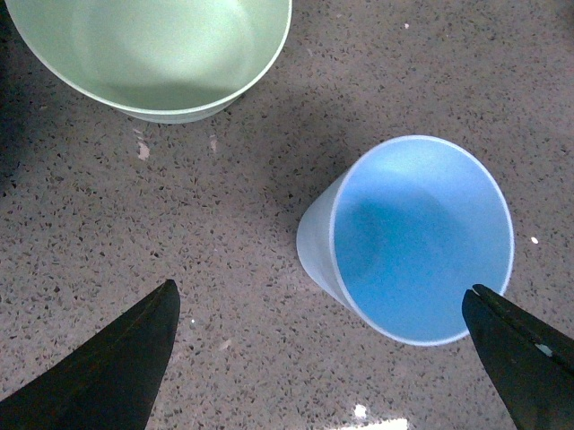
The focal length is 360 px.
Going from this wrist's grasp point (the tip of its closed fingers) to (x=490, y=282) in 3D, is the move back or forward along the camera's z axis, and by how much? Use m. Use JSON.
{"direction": "forward", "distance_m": 0.036}

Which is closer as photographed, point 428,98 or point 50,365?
point 50,365

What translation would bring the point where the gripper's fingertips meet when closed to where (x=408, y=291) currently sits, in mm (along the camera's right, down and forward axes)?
(48, 12, 66)

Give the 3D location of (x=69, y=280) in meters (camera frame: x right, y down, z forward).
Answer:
(-0.107, 0.030, 0.174)

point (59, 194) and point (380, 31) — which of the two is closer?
point (59, 194)

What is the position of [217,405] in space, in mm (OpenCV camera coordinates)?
(-36, 96, 184)

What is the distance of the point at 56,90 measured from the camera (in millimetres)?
183

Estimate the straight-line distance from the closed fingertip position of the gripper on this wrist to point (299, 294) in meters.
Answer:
0.102

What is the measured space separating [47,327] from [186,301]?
0.066 m

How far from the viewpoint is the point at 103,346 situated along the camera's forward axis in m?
0.072

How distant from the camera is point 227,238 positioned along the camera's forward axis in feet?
0.641

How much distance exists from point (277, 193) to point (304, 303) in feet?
0.211

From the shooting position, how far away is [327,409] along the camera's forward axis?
198 millimetres

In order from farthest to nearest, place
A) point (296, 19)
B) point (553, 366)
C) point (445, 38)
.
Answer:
point (445, 38), point (296, 19), point (553, 366)

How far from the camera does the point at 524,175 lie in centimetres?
24.8

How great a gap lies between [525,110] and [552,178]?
0.053 m

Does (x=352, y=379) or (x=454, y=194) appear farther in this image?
(x=352, y=379)

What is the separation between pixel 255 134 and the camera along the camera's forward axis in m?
0.206

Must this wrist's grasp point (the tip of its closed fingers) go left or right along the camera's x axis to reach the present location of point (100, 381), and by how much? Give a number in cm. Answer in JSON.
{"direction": "left", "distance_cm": 4.3}

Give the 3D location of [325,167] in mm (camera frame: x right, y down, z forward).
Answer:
(23, -32, 215)

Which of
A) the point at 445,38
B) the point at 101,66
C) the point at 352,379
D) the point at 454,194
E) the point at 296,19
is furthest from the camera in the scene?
the point at 445,38

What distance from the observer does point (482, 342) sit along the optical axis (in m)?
0.093

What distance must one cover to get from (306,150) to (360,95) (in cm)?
5.3

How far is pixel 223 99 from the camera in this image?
0.154m

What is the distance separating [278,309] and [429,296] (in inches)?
3.18

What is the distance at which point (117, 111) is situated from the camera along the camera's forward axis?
7.42 inches

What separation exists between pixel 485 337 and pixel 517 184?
0.643 ft
